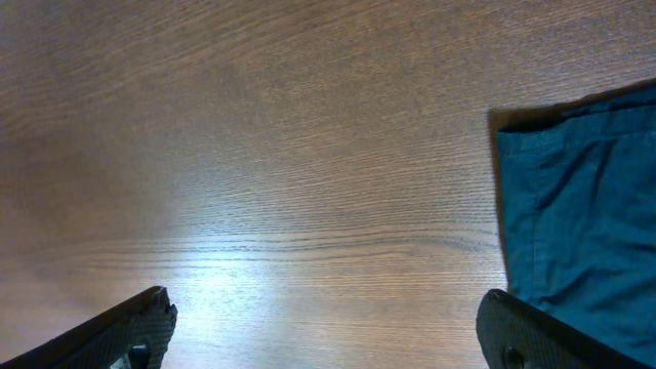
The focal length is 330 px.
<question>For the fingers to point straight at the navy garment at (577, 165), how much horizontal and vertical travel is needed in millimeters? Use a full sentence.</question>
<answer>The sideways and vertical offset from the gripper's axis to the navy garment is 144 millimeters right and 2 millimeters up.</answer>
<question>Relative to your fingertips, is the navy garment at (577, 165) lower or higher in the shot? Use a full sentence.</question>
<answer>In the shot, the navy garment at (577, 165) appears higher than the fingertips.</answer>
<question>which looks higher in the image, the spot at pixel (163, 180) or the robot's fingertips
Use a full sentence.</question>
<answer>In the image, the spot at pixel (163, 180) appears higher than the robot's fingertips.</answer>
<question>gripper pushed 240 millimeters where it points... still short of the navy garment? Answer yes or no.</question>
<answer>No.</answer>
